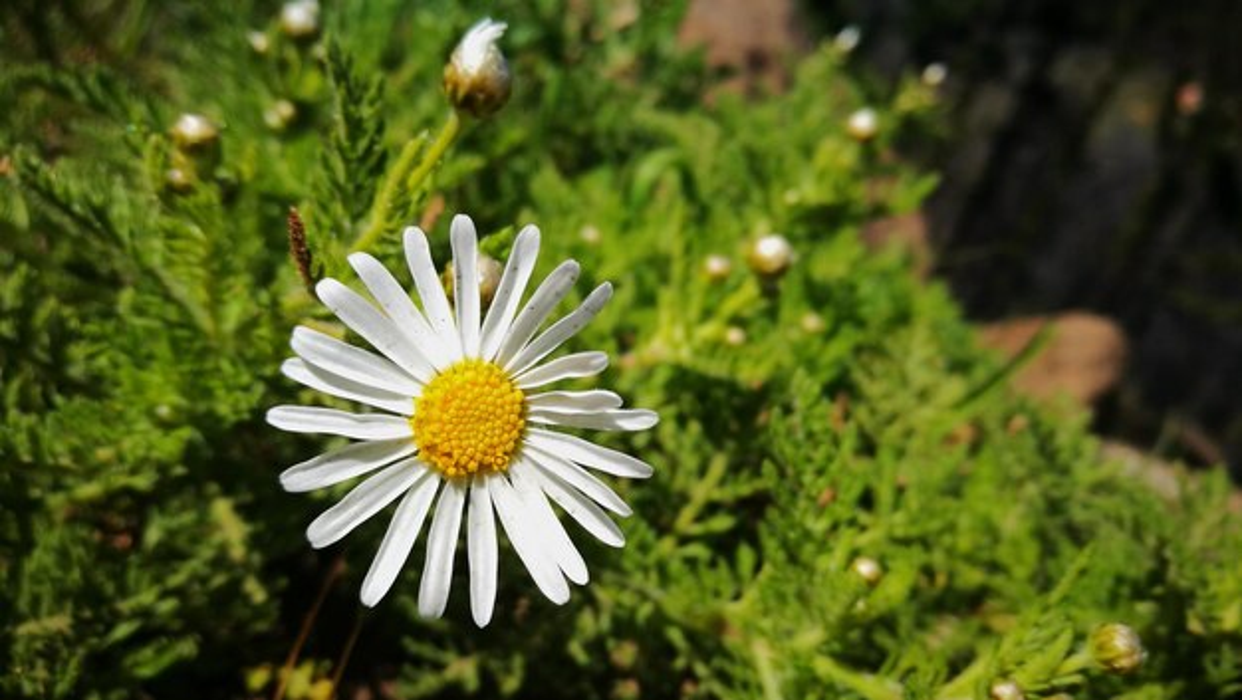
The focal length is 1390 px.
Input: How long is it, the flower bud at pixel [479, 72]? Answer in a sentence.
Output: The physical length of the flower bud at pixel [479, 72] comes to roughly 0.011m.
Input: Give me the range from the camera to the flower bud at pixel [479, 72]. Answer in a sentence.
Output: Looking through the camera, the flower bud at pixel [479, 72] is about 0.158m away.
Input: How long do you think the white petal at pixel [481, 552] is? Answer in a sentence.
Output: In the real world, the longest dimension of the white petal at pixel [481, 552] is about 0.017m.
